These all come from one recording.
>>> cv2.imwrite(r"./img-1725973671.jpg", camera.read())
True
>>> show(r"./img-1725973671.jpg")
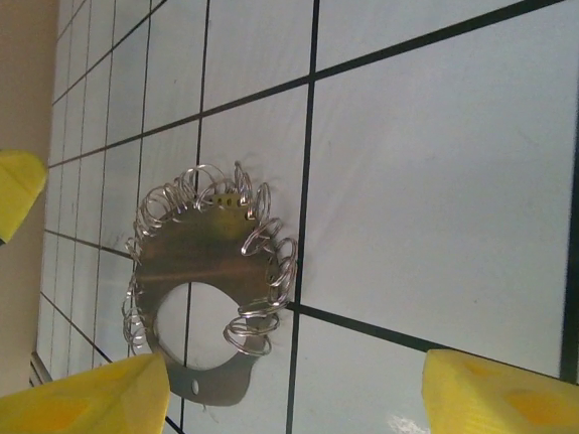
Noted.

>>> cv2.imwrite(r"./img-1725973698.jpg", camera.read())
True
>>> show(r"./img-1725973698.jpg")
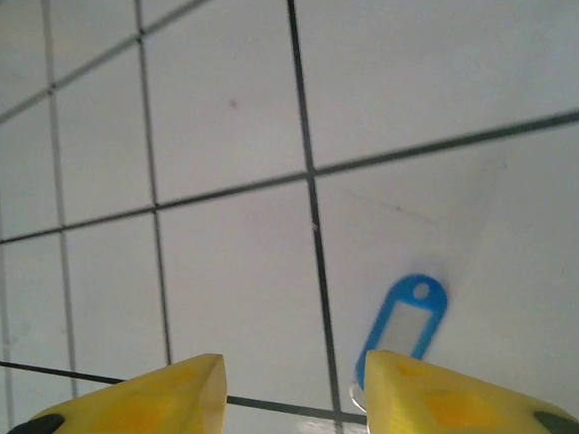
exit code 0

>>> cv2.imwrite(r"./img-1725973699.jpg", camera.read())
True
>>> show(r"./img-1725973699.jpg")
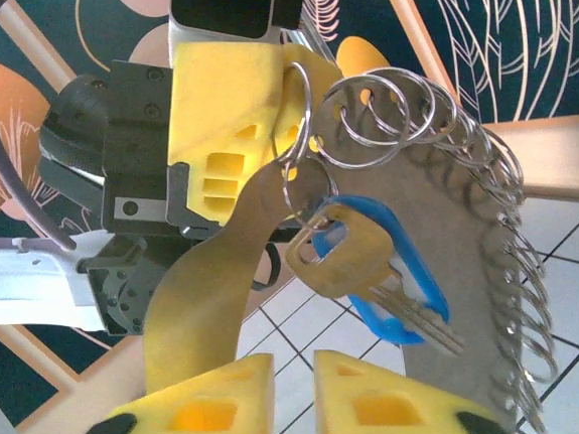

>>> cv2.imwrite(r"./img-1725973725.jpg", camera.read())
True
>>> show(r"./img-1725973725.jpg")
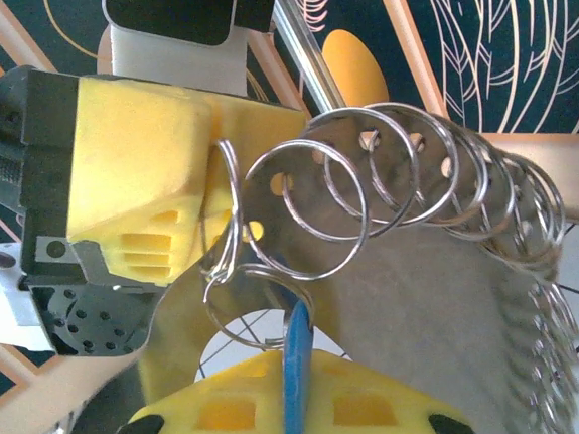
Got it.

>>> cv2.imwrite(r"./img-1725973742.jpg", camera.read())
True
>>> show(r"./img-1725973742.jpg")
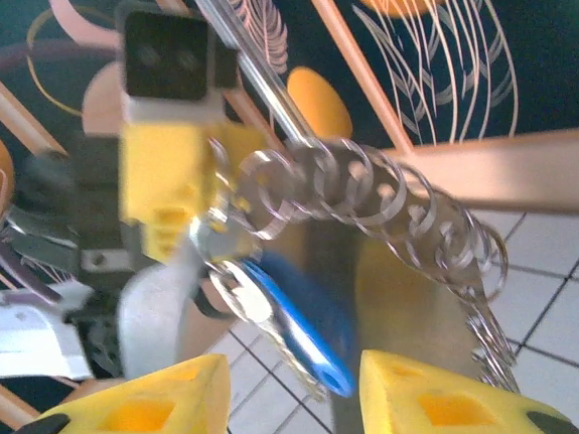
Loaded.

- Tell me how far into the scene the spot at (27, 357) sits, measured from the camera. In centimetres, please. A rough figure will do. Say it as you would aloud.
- twenty-seven centimetres
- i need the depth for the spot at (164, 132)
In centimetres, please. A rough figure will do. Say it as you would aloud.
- twelve centimetres
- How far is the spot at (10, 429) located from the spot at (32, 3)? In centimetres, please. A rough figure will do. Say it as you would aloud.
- seventy-four centimetres
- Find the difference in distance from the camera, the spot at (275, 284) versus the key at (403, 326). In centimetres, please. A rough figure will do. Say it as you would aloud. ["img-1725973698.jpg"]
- three centimetres
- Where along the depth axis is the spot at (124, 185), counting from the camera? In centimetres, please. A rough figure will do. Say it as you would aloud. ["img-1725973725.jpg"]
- seven centimetres
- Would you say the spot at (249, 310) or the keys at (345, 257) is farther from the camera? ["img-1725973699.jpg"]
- the spot at (249, 310)
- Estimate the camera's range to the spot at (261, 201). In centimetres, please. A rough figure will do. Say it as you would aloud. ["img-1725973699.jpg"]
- ten centimetres
